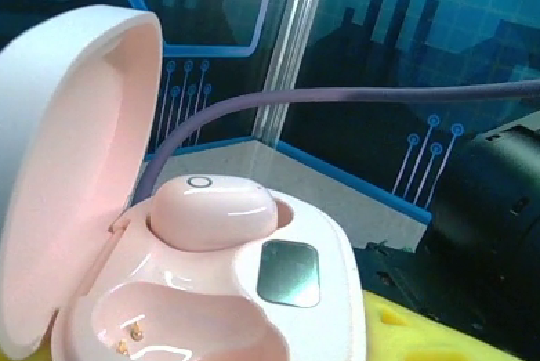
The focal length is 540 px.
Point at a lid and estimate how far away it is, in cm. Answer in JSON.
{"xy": [54, 213], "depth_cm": 8.1}
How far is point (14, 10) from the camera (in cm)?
57.4
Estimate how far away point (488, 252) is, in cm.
17.9
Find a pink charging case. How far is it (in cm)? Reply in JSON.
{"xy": [223, 354], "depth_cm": 6.7}
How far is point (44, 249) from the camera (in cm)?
7.6
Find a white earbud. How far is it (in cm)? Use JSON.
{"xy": [200, 213], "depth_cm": 8.4}
